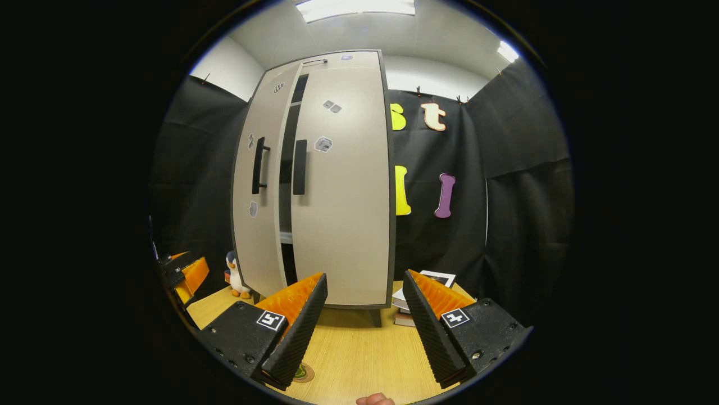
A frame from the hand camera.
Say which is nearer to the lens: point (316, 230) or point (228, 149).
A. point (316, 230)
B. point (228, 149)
A.
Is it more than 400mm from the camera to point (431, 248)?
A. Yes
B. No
A.
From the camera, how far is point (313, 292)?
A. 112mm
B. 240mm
A.
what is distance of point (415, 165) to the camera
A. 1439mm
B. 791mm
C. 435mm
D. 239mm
B.
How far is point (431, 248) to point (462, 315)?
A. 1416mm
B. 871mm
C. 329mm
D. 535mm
B.
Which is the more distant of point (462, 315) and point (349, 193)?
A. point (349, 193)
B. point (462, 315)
A.
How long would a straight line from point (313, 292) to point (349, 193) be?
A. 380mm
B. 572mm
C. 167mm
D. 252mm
D.
